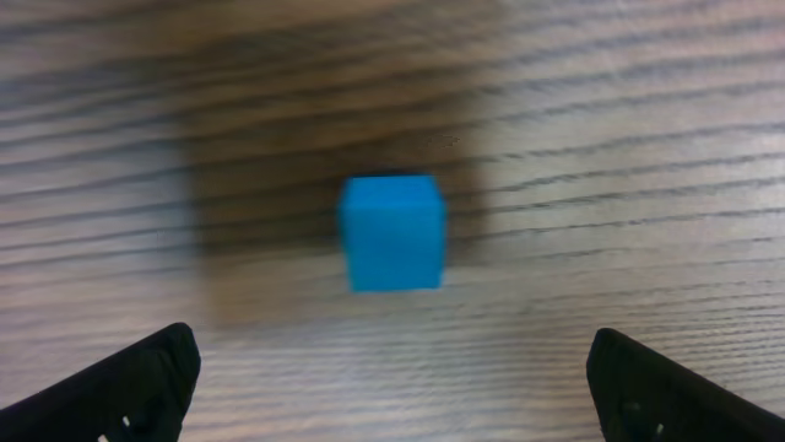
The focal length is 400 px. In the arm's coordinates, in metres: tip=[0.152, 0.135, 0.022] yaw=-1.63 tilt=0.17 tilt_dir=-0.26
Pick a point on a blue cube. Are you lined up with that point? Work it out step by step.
Blue cube: pixel (393, 233)
Going straight down, the gripper lands at: (389, 276)
Offset right in the image: about 0.001 m
Offset up in the image: about 0.025 m
Image right, in the arm's axes = (cos(yaw), sin(yaw)) = (cos(-1.63), sin(-1.63)) = (-0.059, -0.998)
Image up, in the arm's axes = (-sin(yaw), cos(yaw)) = (0.998, -0.059)
Move = offset right * image right + offset up * image up = 0.001 * (-0.059, -0.998) + 0.025 * (0.998, -0.059) = (0.025, -0.002) m
Target = tip + move = (0.152, 0.135) + (0.025, -0.002) = (0.177, 0.133) m
Distance to move = sqrt(0.025^2 + (-0.002)^2) = 0.025 m
Lined up (within 0.02 m)? 0.025 >= 0.02, so no
